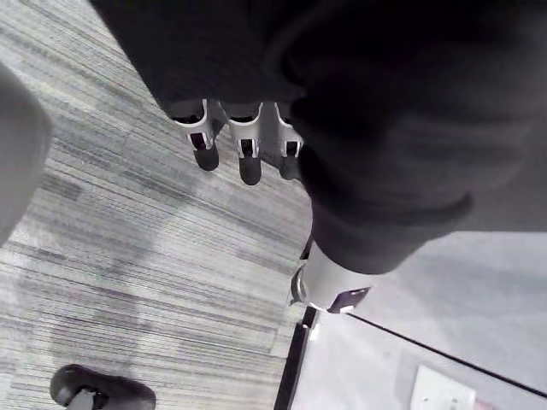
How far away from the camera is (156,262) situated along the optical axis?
0.55m

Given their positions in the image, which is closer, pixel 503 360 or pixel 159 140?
pixel 503 360

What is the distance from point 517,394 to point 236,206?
1.859 ft

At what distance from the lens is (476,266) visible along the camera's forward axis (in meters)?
0.41

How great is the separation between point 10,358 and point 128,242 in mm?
270

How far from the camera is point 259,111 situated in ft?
0.37

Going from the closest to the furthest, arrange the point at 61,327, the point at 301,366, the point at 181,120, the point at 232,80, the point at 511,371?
1. the point at 232,80
2. the point at 181,120
3. the point at 511,371
4. the point at 61,327
5. the point at 301,366

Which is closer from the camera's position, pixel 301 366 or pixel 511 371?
pixel 511 371

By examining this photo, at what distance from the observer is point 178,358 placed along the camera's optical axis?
0.57 m

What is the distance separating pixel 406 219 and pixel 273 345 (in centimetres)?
70.6

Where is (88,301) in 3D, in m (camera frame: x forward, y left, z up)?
(0.492, 0.369, -0.169)

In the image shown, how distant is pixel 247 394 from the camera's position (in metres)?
0.65

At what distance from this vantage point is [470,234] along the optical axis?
1.426 ft

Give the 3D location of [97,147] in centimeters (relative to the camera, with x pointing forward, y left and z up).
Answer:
(49.0, 35.1, 12.7)

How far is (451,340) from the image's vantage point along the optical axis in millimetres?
404

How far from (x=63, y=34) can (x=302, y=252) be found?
2.230 ft

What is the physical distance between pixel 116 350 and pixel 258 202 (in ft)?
1.41

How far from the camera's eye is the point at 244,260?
64.0cm

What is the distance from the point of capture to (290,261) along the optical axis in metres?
0.70

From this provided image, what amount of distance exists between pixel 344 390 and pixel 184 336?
364 mm

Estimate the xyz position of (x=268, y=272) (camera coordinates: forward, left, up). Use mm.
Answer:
(671, 32, -153)

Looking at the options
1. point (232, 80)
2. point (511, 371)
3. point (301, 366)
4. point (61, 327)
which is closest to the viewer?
point (232, 80)

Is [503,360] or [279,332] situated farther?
[279,332]
